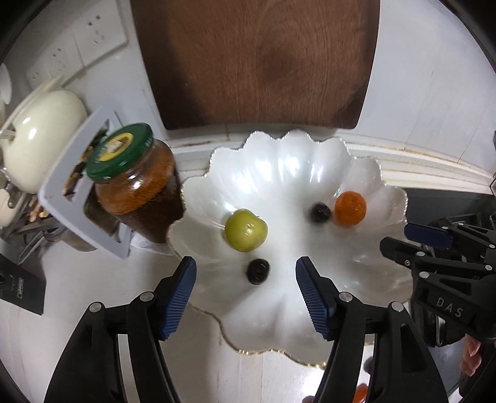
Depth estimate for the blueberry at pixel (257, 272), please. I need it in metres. about 0.20 metres
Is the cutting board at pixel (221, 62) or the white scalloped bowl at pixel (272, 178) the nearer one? the cutting board
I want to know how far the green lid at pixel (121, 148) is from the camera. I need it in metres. about 0.15 metres
